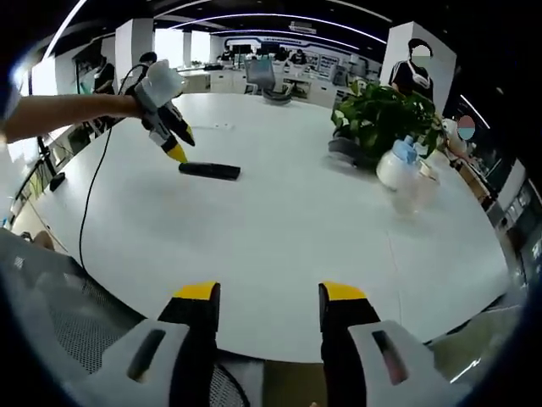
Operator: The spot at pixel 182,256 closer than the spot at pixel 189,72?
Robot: yes
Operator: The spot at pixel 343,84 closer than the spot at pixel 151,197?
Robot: no
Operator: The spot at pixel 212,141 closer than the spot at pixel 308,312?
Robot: no
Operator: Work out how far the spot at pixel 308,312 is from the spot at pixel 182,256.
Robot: 209 millimetres
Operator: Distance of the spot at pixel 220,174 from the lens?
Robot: 388 millimetres
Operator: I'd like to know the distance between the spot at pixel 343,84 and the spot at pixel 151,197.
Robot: 3329 millimetres
